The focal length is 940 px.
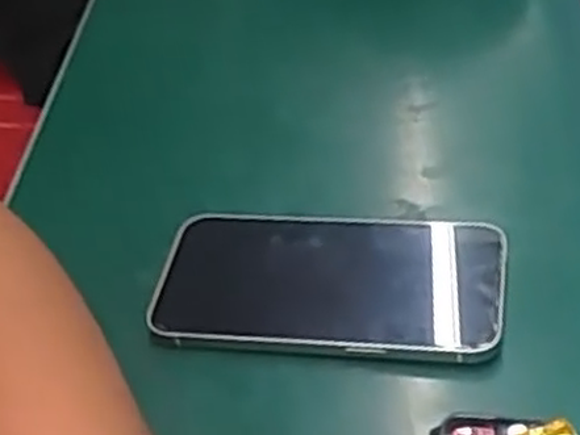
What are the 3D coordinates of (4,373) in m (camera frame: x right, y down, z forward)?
(-0.086, 0.047, 0.283)

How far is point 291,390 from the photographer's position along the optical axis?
363mm

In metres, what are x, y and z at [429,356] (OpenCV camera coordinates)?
(0.054, 0.054, 0.359)

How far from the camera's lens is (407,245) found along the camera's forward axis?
1.305 feet

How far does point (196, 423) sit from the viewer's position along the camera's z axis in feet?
1.175

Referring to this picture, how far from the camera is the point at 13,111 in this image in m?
1.192

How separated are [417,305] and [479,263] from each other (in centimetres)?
3.4

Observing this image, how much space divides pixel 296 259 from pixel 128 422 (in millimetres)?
129

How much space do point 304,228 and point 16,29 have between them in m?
0.736

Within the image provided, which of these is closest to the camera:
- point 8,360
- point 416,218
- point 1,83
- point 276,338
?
point 8,360

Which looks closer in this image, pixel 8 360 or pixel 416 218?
pixel 8 360

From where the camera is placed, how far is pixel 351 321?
369 mm

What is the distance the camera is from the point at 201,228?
0.427 meters

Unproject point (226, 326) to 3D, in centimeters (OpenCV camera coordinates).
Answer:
(-2.5, 4.4, 37.8)

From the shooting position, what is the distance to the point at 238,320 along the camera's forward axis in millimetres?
378

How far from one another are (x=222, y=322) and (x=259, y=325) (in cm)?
1.6

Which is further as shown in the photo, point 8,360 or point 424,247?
point 424,247

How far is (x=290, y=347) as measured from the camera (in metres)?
0.372

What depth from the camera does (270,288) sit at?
39.2cm

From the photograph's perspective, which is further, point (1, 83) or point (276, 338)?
point (1, 83)

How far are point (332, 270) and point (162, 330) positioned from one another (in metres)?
0.075

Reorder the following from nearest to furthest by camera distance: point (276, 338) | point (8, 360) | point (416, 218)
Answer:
point (8, 360), point (276, 338), point (416, 218)

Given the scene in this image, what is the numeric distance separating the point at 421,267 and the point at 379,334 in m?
0.038
